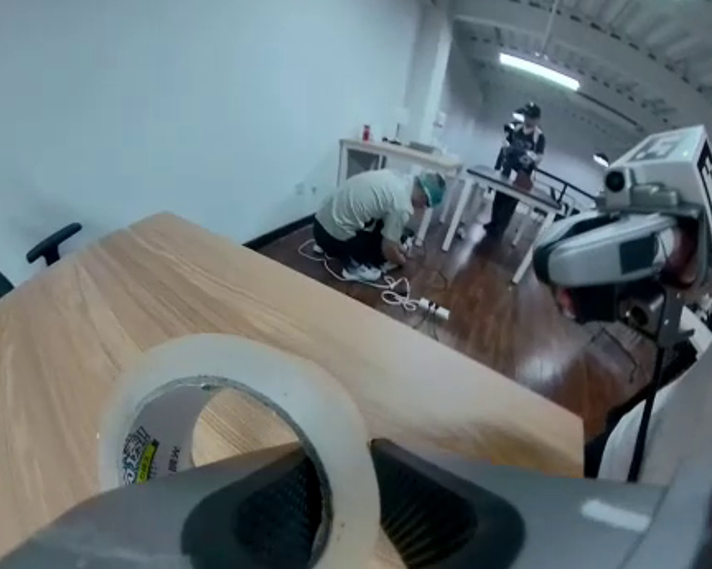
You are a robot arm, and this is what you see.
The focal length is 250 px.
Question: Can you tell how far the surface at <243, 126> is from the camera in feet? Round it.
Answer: Approximately 4 feet.

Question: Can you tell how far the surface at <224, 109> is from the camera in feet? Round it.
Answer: Approximately 4 feet.

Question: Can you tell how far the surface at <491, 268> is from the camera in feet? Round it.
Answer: Approximately 7 feet.

